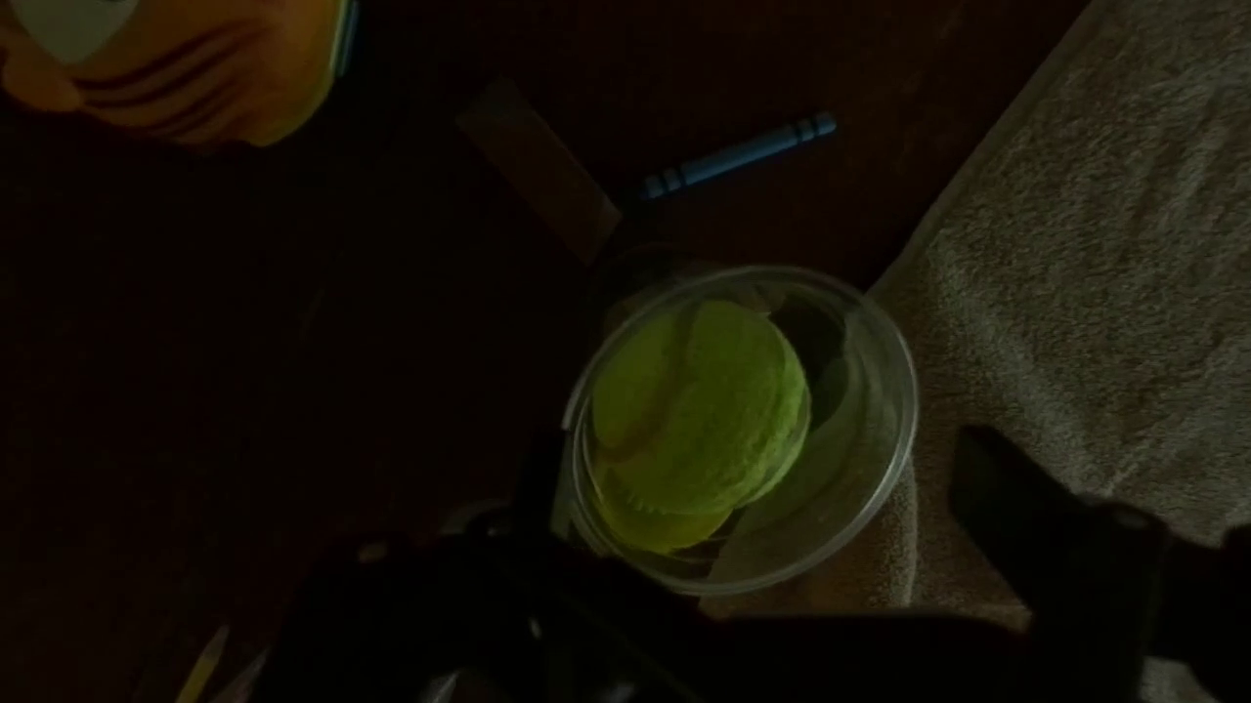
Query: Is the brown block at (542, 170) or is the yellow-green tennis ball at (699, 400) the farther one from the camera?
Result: The brown block.
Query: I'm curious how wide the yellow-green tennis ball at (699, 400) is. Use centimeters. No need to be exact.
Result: 6 cm.
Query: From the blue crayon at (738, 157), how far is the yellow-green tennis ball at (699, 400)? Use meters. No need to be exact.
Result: 0.12 m.
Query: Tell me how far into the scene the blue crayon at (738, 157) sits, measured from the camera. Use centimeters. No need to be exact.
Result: 26 cm.
